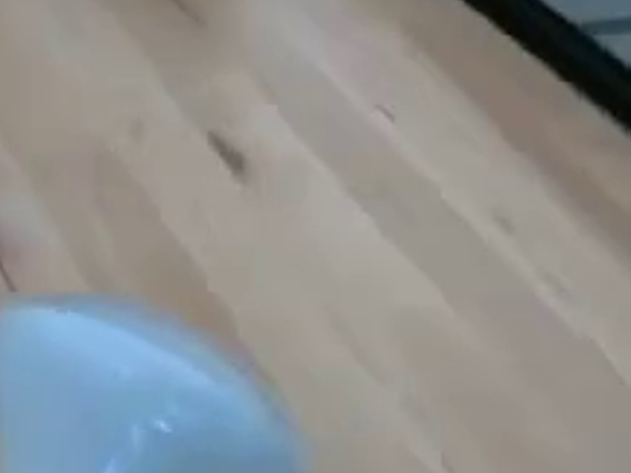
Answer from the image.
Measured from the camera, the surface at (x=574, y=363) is 37.4 centimetres away.
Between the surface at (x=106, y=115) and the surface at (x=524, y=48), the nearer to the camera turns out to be the surface at (x=106, y=115).
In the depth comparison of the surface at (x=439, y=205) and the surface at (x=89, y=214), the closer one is the surface at (x=89, y=214).
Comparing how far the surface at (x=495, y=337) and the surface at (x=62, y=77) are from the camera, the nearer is the surface at (x=495, y=337).
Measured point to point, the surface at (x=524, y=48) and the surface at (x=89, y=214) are 30.7 centimetres apart.
